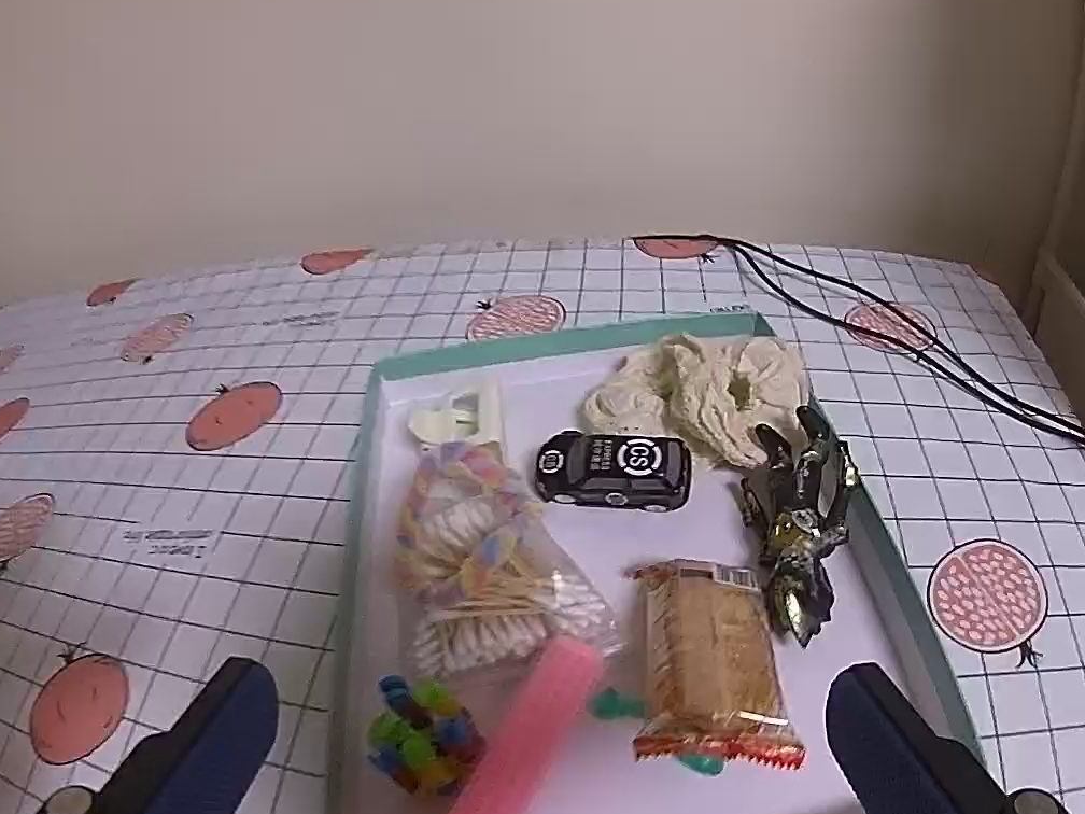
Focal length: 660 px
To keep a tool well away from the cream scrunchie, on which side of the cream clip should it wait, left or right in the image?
left

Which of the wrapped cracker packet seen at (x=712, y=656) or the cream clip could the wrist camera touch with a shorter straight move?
the wrapped cracker packet

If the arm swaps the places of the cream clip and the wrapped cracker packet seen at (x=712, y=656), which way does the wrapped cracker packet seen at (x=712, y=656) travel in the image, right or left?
left

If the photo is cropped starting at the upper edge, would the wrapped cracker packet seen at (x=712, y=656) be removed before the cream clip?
no

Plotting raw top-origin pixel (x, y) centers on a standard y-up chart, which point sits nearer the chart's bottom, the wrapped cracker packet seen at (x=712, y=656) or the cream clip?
the cream clip

